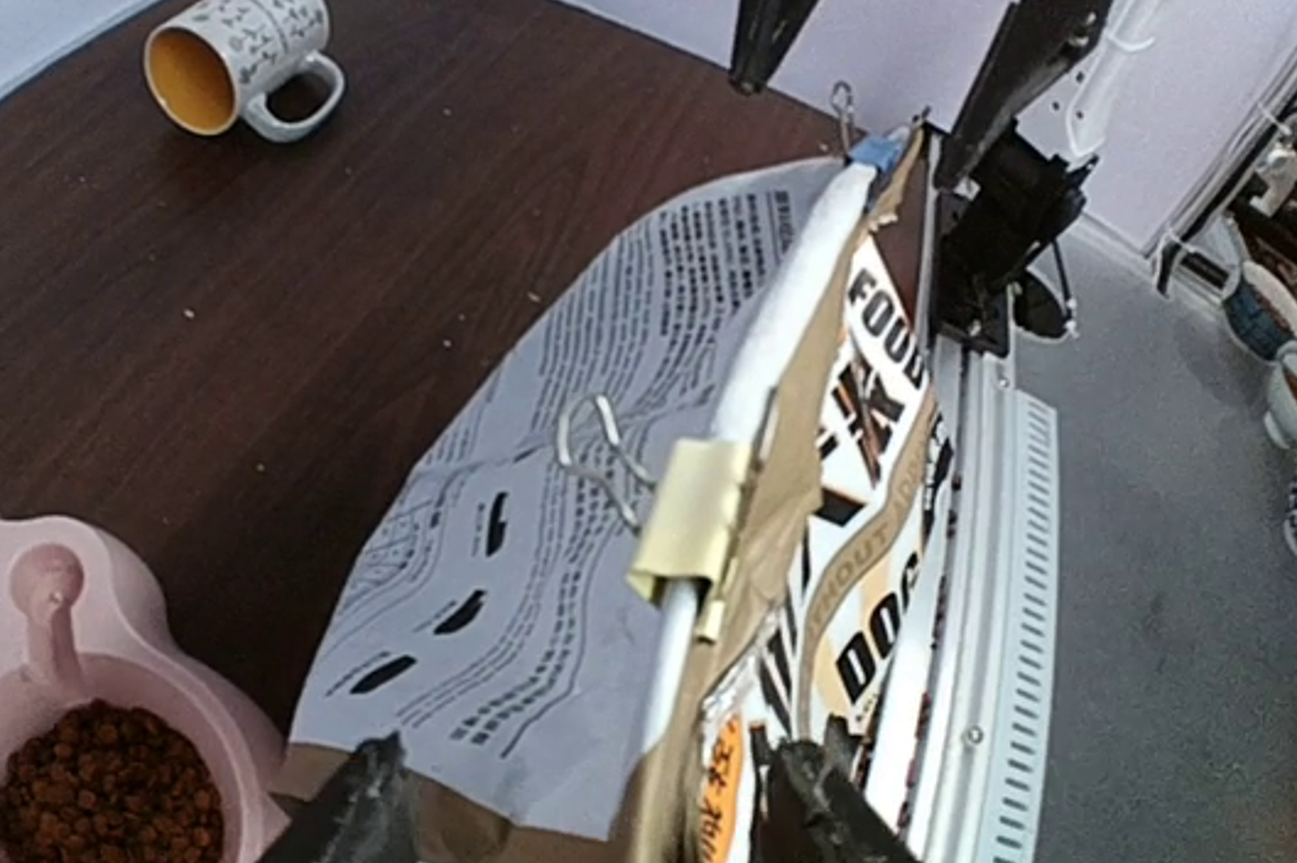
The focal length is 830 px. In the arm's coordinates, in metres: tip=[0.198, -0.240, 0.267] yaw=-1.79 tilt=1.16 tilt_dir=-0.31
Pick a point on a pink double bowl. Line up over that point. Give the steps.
Pink double bowl: at (55, 611)
Going straight down, the gripper lands at: (566, 808)
Gap right in the image: about -0.176 m
Gap up in the image: about 0.083 m
Image right, in the arm's axes = (cos(yaw), sin(yaw)) = (cos(-1.79), sin(-1.79)) = (-0.217, -0.976)
Image up, in the arm's axes = (-sin(yaw), cos(yaw)) = (0.976, -0.217)
Move = gap right * image right + gap up * image up = -0.176 * (-0.217, -0.976) + 0.083 * (0.976, -0.217) = (0.119, 0.154) m
Target = tip + move = (0.198, -0.240) + (0.119, 0.154) = (0.317, -0.086) m
Distance to move = sqrt(0.119^2 + 0.154^2) = 0.195 m
Lined up to begin with (within 0.02 m)? 0.195 >= 0.02, so no
